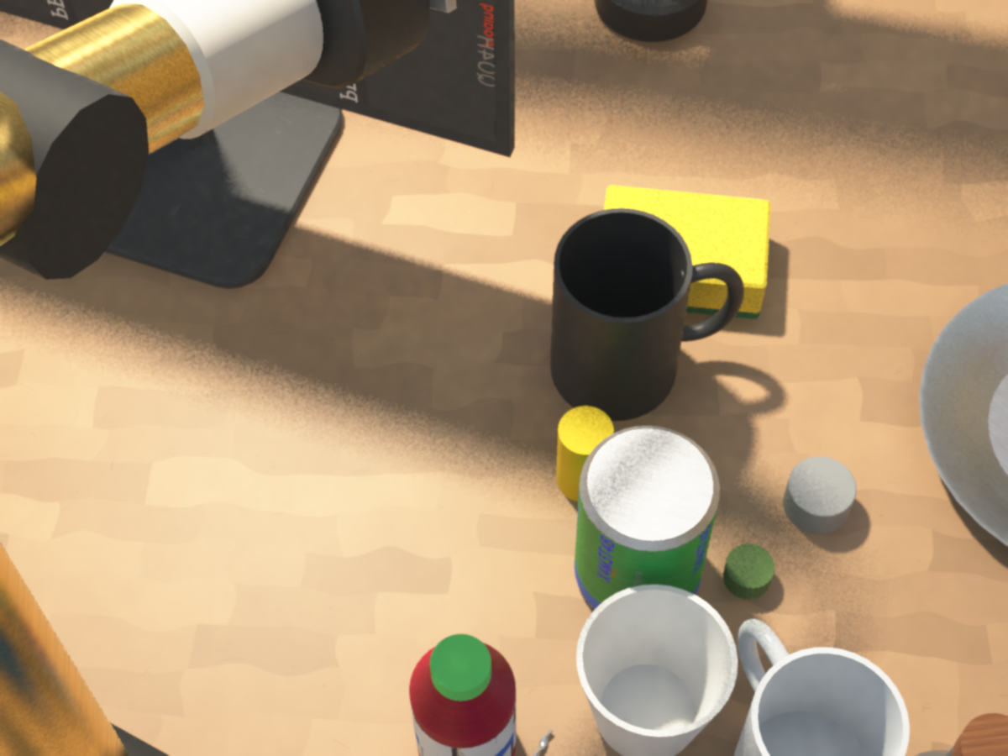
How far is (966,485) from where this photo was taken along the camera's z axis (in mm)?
991

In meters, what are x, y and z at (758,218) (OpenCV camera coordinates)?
(0.161, -0.100, 1.066)

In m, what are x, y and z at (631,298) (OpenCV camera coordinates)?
(0.079, -0.049, 1.052)

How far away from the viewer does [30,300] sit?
3.555 ft

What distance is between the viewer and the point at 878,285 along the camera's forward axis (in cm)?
108.5

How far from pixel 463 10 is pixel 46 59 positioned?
1.194 ft

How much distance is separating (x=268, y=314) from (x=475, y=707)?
1.121 ft

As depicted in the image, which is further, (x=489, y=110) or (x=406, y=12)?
(x=489, y=110)

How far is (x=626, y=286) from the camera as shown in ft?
3.42

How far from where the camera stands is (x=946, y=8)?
1.21 m

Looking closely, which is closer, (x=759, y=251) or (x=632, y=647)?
(x=632, y=647)

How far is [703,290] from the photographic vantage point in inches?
41.37

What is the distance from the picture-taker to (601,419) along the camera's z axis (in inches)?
38.08

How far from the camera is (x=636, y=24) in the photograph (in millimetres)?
1174

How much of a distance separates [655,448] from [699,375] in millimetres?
161

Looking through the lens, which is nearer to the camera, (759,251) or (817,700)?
(817,700)

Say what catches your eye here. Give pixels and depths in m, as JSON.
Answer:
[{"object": "mug", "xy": [627, 284], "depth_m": 1.040}, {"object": "cylinder", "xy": [578, 445], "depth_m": 0.959}]

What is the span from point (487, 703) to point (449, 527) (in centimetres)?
17.6
